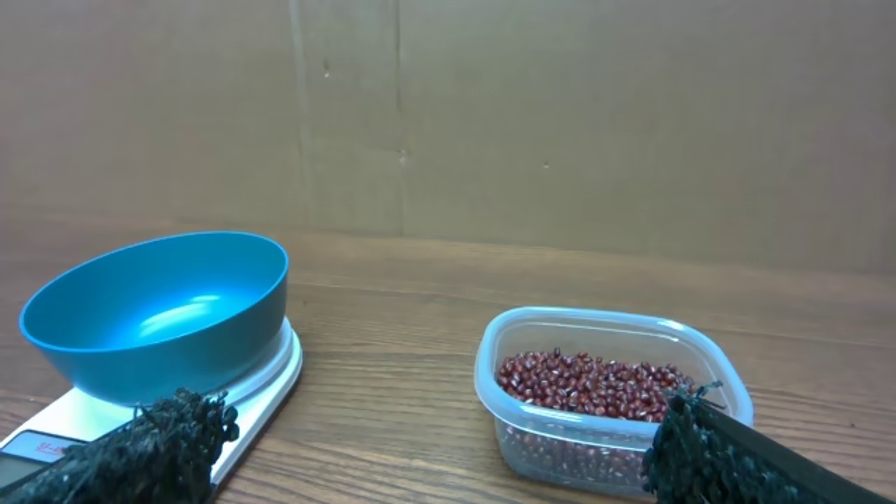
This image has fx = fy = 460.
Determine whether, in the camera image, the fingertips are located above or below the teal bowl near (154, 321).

below

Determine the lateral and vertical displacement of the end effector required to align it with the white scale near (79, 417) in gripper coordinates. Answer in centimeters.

25.4 centimeters left, 16.4 centimeters down

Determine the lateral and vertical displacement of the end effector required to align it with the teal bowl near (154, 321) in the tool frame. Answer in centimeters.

24.5 centimeters left, 14.1 centimeters down

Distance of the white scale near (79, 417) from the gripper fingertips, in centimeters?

roughly 34.3 centimeters

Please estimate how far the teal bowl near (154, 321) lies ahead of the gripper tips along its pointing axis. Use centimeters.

roughly 24.6 centimeters

